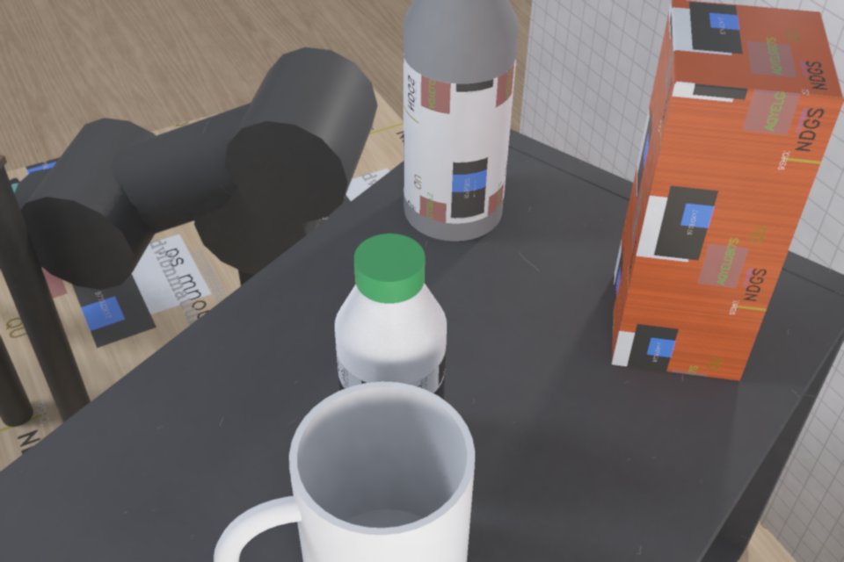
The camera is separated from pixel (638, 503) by 48.1 centimeters.
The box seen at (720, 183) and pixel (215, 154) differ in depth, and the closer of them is the box seen at (720, 183).
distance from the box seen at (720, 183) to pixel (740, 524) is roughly 41.7 centimeters
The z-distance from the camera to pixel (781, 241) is 46.6 centimeters.
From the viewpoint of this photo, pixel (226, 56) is 247.9 centimeters away.
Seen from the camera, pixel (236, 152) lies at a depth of 72.7 centimeters.
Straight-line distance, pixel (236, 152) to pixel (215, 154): 2.3 centimeters.
